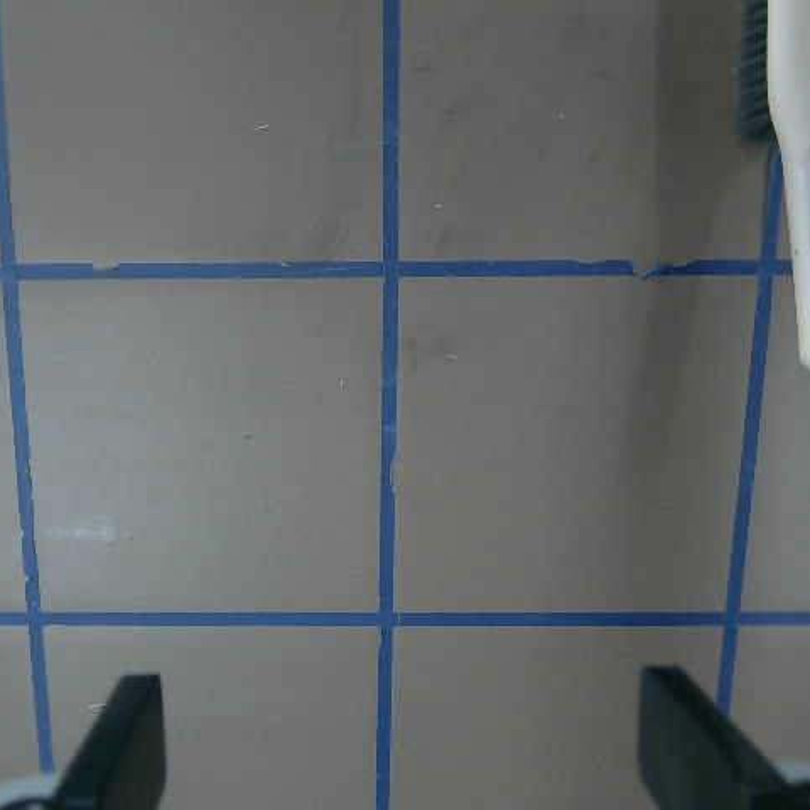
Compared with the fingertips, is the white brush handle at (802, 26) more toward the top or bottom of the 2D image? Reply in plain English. The white brush handle at (802, 26) is closer to the top edge than the fingertips.
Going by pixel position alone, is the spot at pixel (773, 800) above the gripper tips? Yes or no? No.
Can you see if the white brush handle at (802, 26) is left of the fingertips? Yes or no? no
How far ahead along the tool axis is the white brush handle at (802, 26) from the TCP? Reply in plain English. Depth-wise, along the approach, the white brush handle at (802, 26) lies in front of the fingers by 28.4 centimeters.
